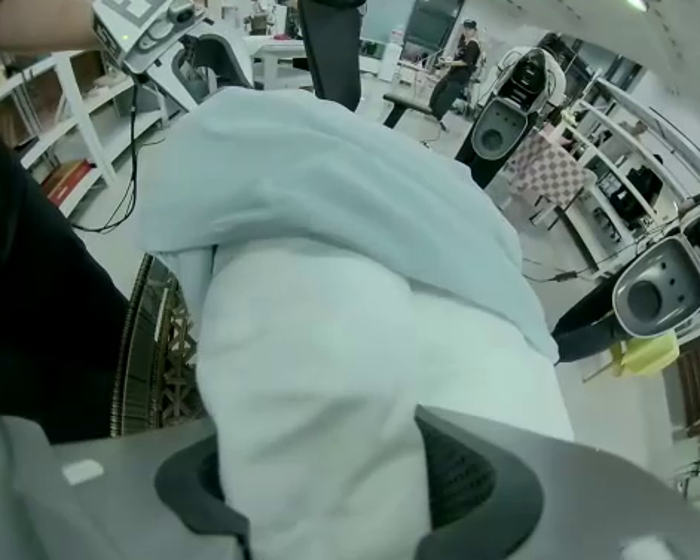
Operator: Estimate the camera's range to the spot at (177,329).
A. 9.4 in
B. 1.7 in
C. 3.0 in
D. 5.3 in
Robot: A.
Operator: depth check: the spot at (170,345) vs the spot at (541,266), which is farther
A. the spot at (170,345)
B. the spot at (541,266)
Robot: B.
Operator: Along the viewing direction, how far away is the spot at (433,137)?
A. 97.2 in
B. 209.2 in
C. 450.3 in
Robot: A.
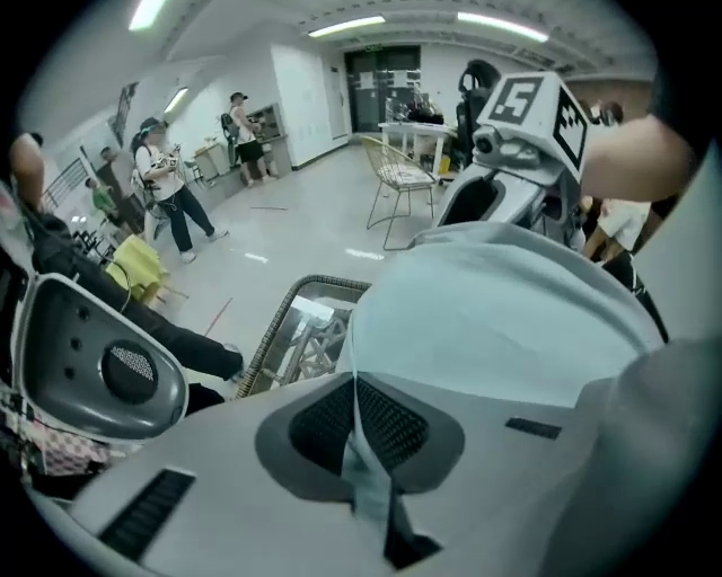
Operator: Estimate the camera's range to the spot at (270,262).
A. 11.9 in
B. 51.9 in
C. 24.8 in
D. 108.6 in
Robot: B.
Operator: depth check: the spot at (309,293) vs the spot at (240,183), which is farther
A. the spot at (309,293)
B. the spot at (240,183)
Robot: B.
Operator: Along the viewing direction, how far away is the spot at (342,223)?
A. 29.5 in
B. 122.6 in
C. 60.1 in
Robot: C.
